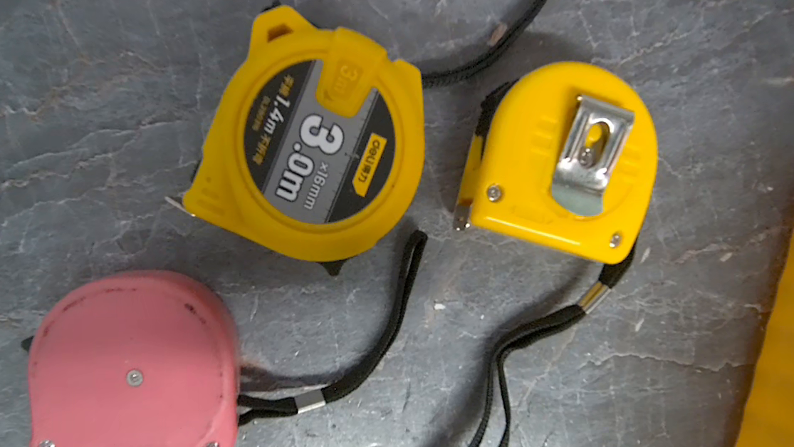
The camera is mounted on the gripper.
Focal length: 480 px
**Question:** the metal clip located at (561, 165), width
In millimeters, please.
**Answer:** approximately 17mm

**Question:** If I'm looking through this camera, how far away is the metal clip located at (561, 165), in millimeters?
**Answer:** approximately 144mm

